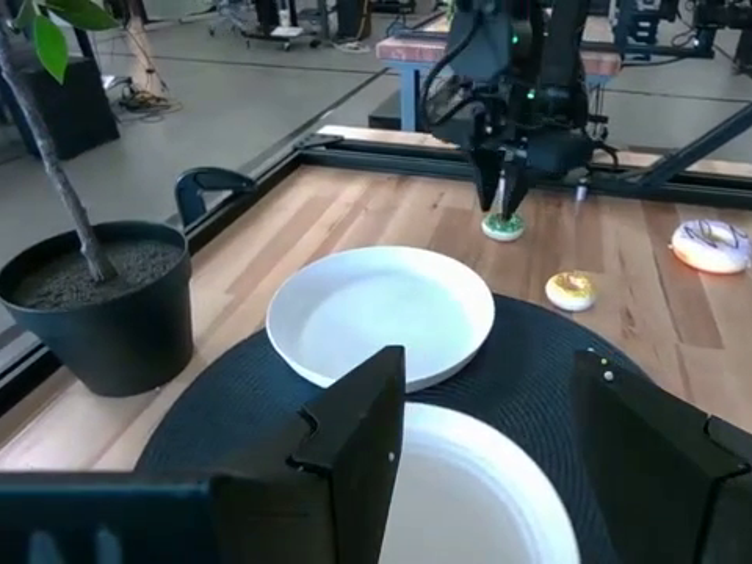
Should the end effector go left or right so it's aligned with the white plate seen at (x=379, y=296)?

left

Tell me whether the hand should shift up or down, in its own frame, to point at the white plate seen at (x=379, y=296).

down

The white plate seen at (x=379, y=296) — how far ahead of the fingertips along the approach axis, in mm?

about 358 mm

